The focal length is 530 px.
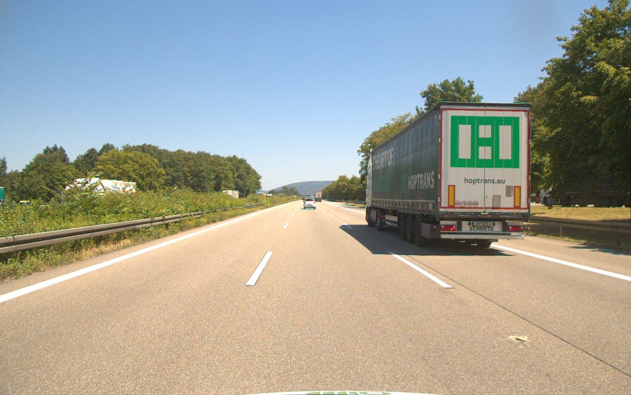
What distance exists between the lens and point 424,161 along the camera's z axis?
53.8ft

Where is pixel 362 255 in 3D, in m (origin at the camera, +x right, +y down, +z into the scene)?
(1.16, 1.59, 14.52)

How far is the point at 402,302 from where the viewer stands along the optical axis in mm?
7801

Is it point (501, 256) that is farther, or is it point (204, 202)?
point (204, 202)

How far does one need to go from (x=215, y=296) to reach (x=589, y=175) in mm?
28094

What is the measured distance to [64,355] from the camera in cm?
520

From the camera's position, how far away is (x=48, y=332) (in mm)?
6187

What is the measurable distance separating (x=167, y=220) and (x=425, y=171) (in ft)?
40.7

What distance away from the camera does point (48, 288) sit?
29.8 ft

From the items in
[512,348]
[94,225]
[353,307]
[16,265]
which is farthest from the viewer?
[94,225]

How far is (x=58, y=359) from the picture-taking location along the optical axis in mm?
5147

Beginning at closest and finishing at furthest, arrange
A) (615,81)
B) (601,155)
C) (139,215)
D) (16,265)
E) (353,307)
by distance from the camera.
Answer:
1. (353,307)
2. (16,265)
3. (139,215)
4. (615,81)
5. (601,155)

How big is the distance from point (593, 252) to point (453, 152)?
5782mm

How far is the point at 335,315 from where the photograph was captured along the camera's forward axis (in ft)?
23.1

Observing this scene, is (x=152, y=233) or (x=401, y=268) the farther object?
(x=152, y=233)

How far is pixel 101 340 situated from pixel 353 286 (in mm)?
4679

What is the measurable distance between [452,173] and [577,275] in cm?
372

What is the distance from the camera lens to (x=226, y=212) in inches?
1604

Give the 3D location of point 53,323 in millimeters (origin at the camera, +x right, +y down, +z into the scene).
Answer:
(-3302, 1515, 6550)

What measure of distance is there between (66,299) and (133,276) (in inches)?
89.3

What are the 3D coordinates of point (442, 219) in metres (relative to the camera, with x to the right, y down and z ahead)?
(3.52, 0.70, 15.33)

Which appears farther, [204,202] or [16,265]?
[204,202]

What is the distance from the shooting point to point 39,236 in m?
12.0
